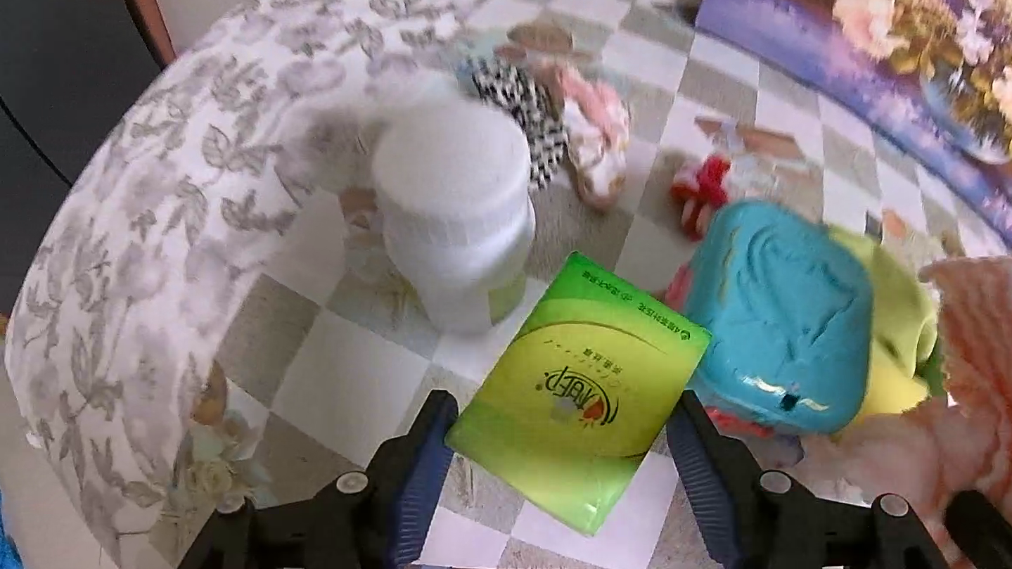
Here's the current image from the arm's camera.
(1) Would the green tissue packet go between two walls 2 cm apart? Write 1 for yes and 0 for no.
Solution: 0
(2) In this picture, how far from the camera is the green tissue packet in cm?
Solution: 10.4 cm
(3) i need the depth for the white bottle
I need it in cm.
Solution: 12.2 cm
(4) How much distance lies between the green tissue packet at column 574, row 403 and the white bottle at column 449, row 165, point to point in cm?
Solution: 7.6 cm
